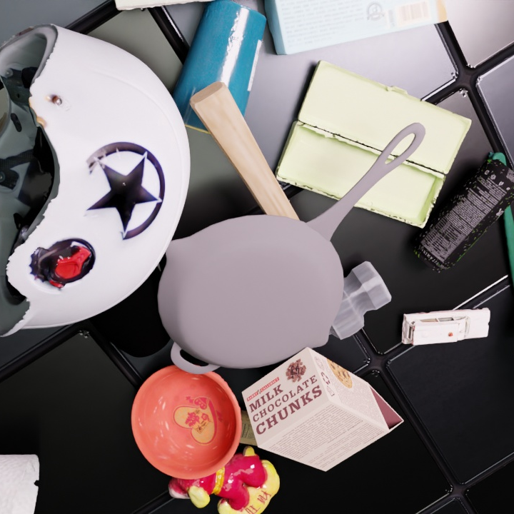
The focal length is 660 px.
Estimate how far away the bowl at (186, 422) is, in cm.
75.1
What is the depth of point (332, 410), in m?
0.73
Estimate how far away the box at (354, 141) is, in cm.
71.4
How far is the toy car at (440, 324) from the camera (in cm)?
80.0
